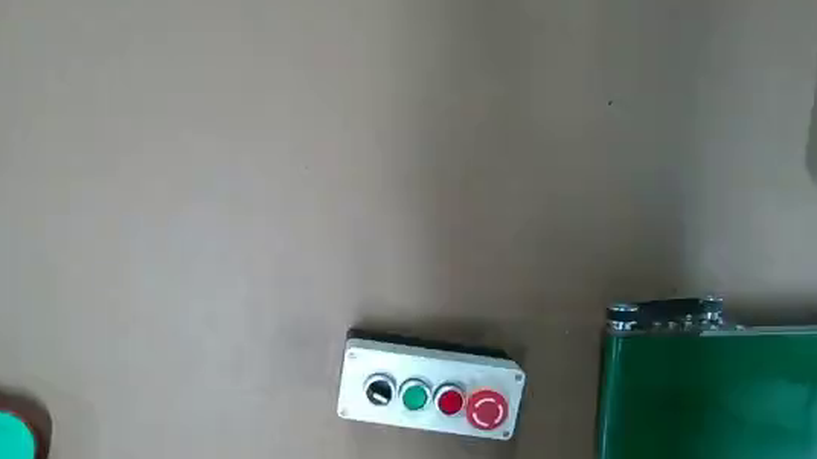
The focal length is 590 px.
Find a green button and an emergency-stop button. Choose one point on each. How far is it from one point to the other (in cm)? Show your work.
Green button: pixel (415, 398), depth ≈ 54.9 cm
Emergency-stop button: pixel (485, 406), depth ≈ 54.1 cm
Gap in the image plane ≈ 6.3 cm
Depth gap = 54.9 - 54.1 = 0.8 cm
Straight-line distance = sqrt(gap in the image plane^2 + depth gap^2) = sqrt(6.3^2 + 0.8^2) = 6.4 cm
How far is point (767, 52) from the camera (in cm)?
55.6
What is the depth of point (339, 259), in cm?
60.1
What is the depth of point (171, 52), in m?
0.56
